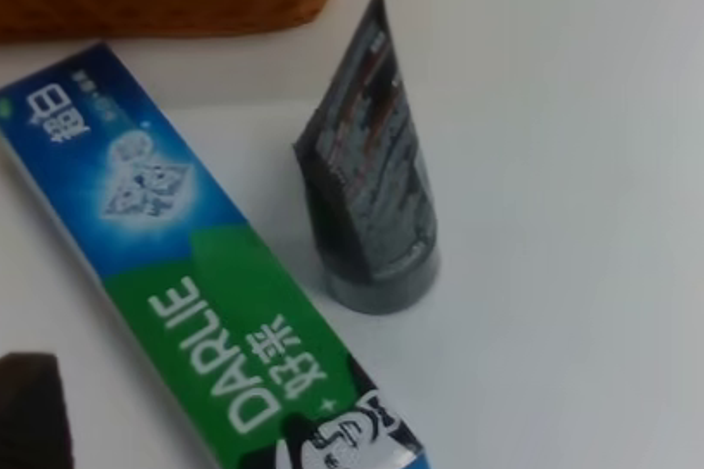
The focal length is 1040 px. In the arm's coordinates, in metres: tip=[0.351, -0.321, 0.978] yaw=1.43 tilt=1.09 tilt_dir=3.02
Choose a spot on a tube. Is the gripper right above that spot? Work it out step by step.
Tube: pixel (366, 183)
Where the gripper would land: below the picture
Offset right in the picture ~ -0.043 m
Offset up in the picture ~ 0.168 m
Picture right, in the arm's axes = (cos(yaw), sin(yaw)) = (cos(1.43), sin(1.43)) = (0.140, 0.990)
Picture up, in the arm's axes = (-sin(yaw), cos(yaw)) = (-0.990, 0.140)
Move = offset right * picture right + offset up * picture up = -0.043 * (0.140, 0.990) + 0.168 * (-0.990, 0.140) = (-0.172, -0.019) m
Goal = tip + move = (0.351, -0.321) + (-0.172, -0.019) = (0.179, -0.340) m
Distance to move = sqrt((-0.172)**2 + (-0.019)**2) = 0.173 m
Lined up (within 0.02 m)? 0.173 >= 0.02, so no
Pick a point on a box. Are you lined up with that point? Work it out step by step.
Box: pixel (206, 295)
Where the gripper would land: below the picture
Offset right in the picture ~ -0.106 m
Offset up in the picture ~ 0.154 m
Picture right, in the arm's axes = (cos(yaw), sin(yaw)) = (cos(1.43), sin(1.43)) = (0.140, 0.990)
Picture up, in the arm's axes = (-sin(yaw), cos(yaw)) = (-0.990, 0.140)
Move = offset right * picture right + offset up * picture up = -0.106 * (0.140, 0.990) + 0.154 * (-0.990, 0.140) = (-0.167, -0.083) m
Goal = tip + move = (0.351, -0.321) + (-0.167, -0.083) = (0.184, -0.404) m
Distance to move = sqrt((-0.167)**2 + (-0.083)**2) = 0.186 m
Lined up (within 0.02 m)? 0.186 >= 0.02, so no
